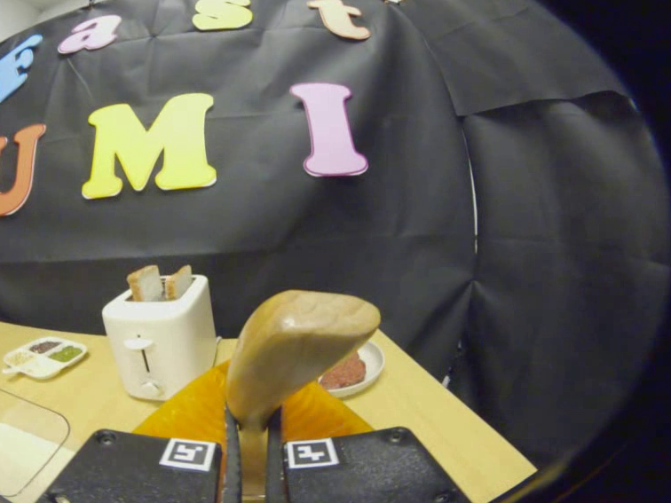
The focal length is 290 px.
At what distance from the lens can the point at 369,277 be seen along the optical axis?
74.4 cm

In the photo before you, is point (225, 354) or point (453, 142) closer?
point (225, 354)

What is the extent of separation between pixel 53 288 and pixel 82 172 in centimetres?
36.3

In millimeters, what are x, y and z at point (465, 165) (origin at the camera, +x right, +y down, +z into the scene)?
(423, -287, 789)

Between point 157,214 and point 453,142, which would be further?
point 453,142

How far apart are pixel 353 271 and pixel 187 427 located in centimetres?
66.5

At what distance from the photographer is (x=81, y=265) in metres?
0.489

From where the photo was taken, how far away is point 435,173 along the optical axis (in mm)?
766

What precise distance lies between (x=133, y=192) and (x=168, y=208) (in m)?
0.105

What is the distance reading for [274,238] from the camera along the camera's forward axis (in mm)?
650

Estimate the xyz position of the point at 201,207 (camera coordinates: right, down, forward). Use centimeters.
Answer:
(-30.2, -11.8, 59.3)

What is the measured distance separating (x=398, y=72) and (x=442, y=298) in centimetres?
78.3

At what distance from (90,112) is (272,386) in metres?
0.858

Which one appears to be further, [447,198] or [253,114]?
[447,198]

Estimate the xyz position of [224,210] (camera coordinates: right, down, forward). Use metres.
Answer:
(-0.249, -0.107, 0.608)

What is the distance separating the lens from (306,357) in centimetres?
7.1

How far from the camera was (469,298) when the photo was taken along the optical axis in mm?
848

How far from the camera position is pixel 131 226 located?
21.28 inches

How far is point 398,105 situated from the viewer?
730 mm

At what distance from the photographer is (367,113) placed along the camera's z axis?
0.691m

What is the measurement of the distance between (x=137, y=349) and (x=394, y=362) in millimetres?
397
